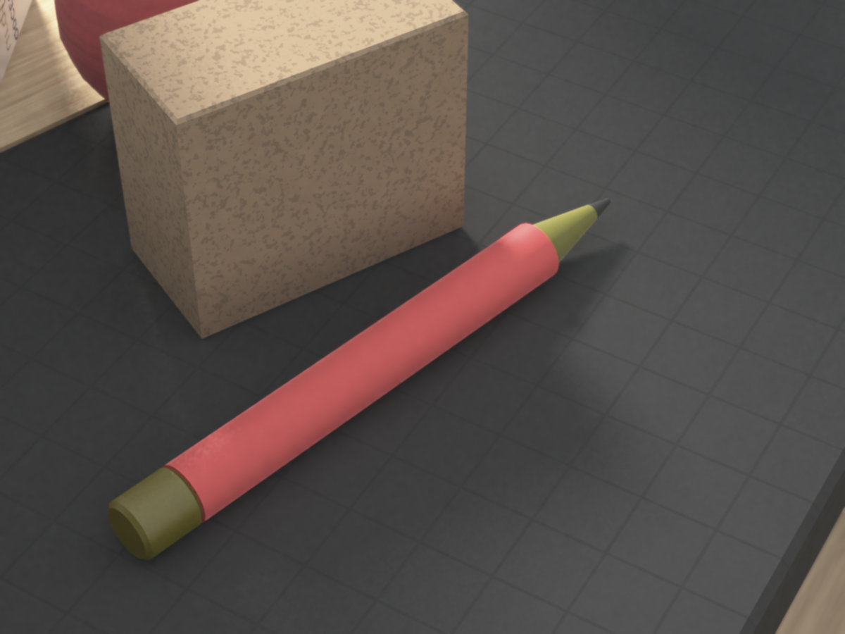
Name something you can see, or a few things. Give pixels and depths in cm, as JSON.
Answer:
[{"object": "box", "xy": [285, 143], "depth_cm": 38.5}]

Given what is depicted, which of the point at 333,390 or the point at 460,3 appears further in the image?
the point at 460,3

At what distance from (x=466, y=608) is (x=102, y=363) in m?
0.105

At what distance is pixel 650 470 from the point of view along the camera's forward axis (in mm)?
382

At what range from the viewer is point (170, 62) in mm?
378

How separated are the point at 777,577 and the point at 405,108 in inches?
5.08

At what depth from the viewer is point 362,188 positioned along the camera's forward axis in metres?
0.407

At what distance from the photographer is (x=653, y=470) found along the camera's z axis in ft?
1.253

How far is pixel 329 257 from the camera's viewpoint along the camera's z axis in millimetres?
415

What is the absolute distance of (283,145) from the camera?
0.385 metres

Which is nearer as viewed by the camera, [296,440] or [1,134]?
[296,440]

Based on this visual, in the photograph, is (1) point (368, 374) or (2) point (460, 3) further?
(2) point (460, 3)

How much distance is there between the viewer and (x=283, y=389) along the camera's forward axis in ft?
1.247

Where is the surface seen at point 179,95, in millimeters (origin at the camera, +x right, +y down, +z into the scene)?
(-50, -46, 370)

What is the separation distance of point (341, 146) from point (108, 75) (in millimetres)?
53

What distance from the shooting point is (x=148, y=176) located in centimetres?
39.5

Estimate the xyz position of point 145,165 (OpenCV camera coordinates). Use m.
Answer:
(-0.061, -0.033, 0.394)

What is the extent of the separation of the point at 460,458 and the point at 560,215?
0.072 m
